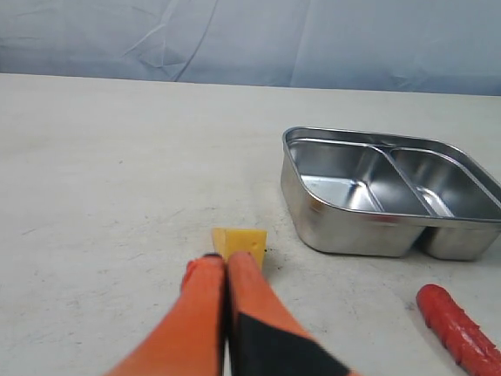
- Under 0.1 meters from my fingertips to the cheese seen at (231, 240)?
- Nope
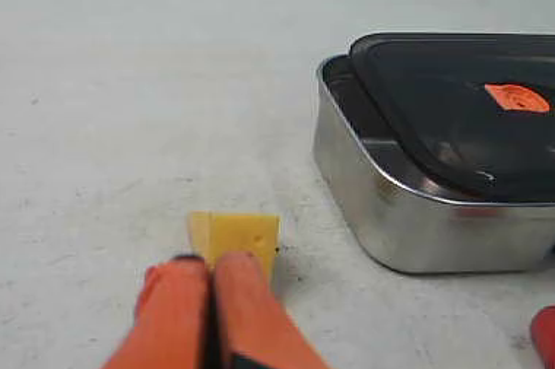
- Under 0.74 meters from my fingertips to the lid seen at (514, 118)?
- Yep
